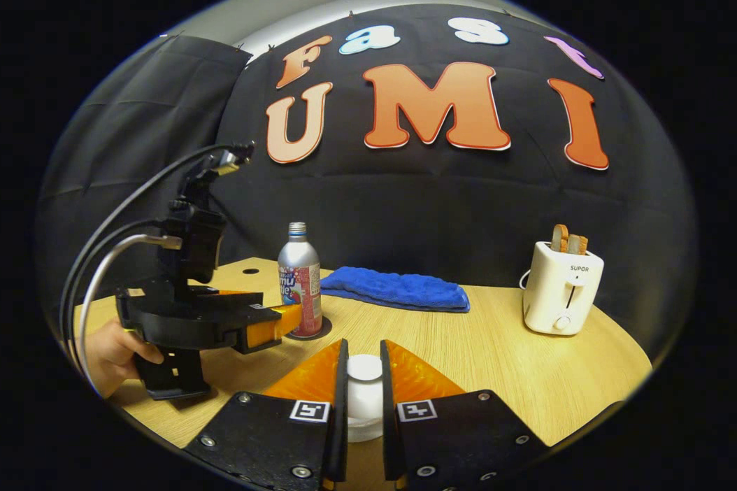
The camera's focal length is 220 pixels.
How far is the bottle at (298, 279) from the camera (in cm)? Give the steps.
Real size ≈ 5.9 cm
Opposite edges: (280, 283), (320, 276)
Apparent size = sqrt((320 - 280)^2 + (283 - 276)^2) = 41 px
Distance = focal length * real size / apparent size = 220 * 5.9 / 41 = 31.7 cm
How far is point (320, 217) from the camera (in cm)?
64.8
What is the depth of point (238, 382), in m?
0.196
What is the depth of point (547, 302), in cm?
25.6
